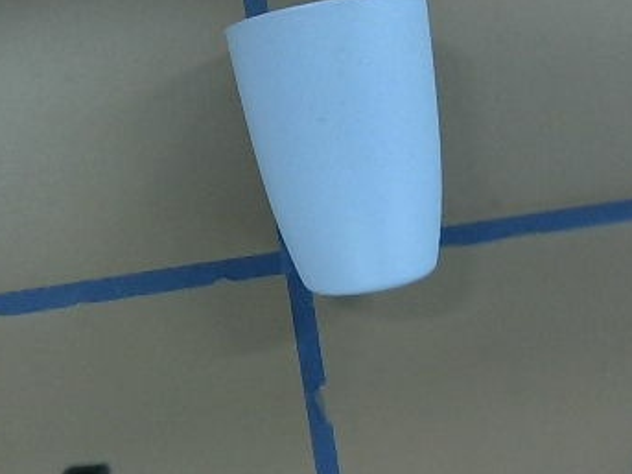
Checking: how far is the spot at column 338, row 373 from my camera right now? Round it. about 15 inches
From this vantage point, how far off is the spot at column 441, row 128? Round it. about 15 inches
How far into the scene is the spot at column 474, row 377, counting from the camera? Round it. about 15 inches
